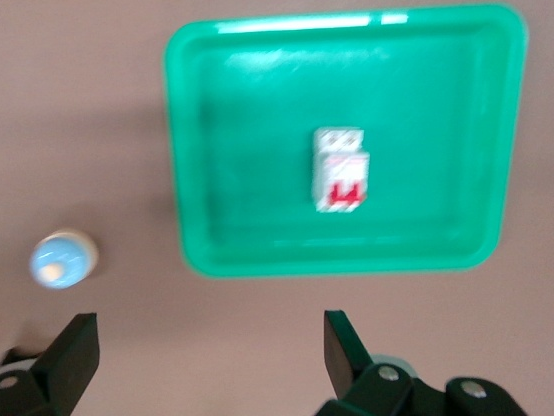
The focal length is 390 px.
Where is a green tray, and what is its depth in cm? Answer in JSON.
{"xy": [426, 78], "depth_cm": 38.6}
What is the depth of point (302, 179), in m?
0.42
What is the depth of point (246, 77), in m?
0.39
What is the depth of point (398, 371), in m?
0.10
